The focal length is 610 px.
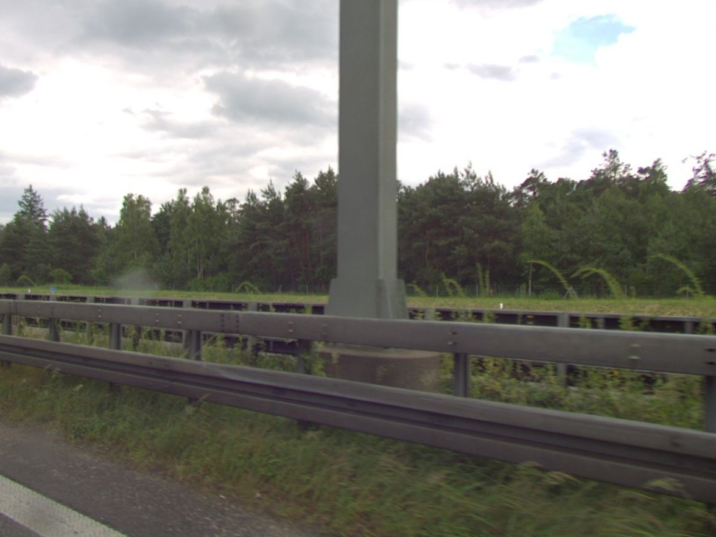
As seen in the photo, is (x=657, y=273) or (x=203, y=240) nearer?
(x=657, y=273)

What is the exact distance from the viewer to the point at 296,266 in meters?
68.1

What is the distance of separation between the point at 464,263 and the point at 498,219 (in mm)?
4735

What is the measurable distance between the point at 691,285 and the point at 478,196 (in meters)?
49.0

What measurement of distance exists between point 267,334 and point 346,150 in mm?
14777

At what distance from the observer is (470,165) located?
54261mm

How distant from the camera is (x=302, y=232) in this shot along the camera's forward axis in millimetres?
64778

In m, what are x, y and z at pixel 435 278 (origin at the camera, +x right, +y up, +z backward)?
(6.63, -0.85, -54.41)

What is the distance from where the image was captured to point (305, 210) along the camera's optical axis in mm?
65017

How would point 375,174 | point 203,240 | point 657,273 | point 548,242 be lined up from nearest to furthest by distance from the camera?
1. point 375,174
2. point 657,273
3. point 548,242
4. point 203,240

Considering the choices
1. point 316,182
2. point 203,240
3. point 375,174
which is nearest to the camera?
point 375,174

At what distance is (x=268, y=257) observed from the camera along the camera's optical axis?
62909 millimetres

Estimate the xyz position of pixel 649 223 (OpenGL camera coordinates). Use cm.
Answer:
(2399, 365, -5305)

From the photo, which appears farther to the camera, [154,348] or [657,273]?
[657,273]

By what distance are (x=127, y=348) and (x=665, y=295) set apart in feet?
147

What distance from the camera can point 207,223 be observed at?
251 ft

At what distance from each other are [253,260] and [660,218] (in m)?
41.1

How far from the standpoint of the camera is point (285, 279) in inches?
2679

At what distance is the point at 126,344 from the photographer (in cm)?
991

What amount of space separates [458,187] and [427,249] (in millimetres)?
5877

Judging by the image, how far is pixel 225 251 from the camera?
76.6 meters

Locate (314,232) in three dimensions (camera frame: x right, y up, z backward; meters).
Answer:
(-4.98, 3.93, -68.47)

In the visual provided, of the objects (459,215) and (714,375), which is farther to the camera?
(459,215)
